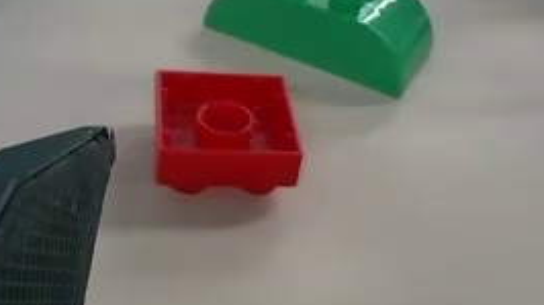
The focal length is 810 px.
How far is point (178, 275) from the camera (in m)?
0.164
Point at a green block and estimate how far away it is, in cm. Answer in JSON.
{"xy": [334, 15], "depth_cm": 22.8}
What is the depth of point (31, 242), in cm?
7.6
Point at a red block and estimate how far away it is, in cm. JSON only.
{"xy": [230, 136], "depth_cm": 18.2}
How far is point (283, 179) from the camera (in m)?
0.181
